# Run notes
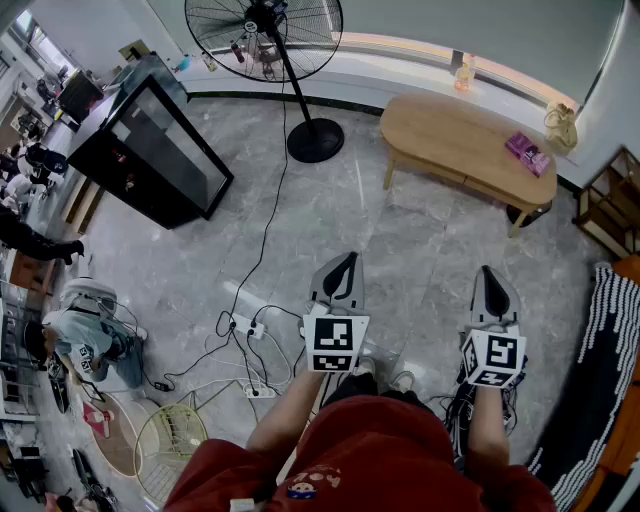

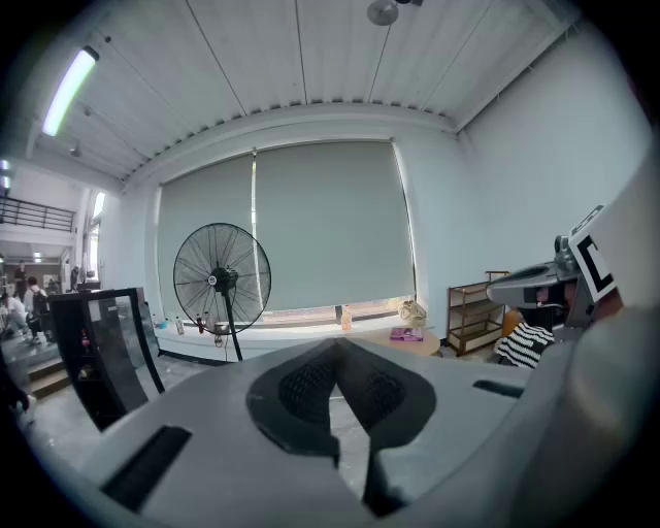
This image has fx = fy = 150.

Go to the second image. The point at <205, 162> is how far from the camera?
1.53 m

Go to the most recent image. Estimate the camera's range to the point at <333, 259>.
1.61 m

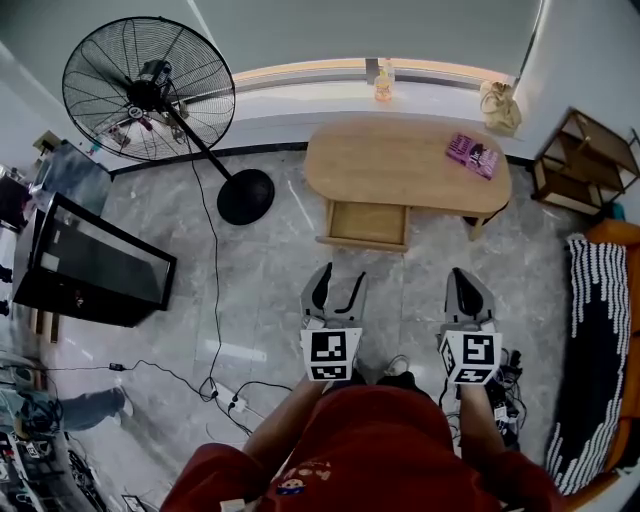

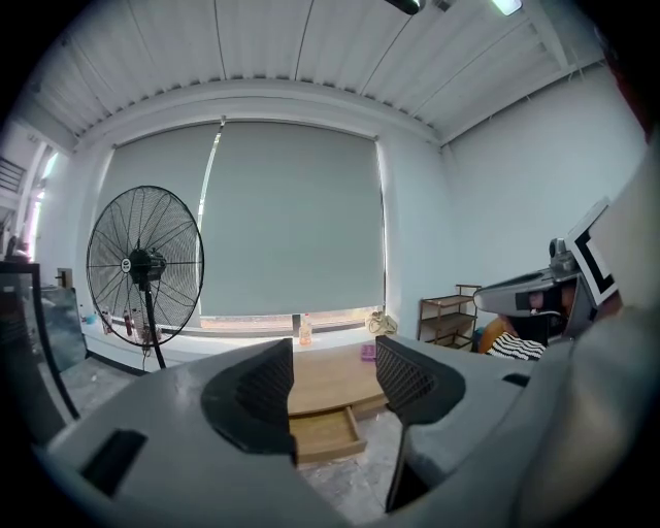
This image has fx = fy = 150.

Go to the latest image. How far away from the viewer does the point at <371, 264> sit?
1.51 m

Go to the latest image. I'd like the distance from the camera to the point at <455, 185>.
1.61 m

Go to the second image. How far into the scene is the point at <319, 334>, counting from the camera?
1.44 m

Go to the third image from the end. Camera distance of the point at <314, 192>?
1.61 m

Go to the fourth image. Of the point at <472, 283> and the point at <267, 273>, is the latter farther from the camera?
nope

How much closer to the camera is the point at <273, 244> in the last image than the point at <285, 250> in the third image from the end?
0.35 m

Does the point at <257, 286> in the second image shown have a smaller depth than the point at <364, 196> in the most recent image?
yep

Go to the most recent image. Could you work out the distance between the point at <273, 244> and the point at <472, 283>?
2.23 m

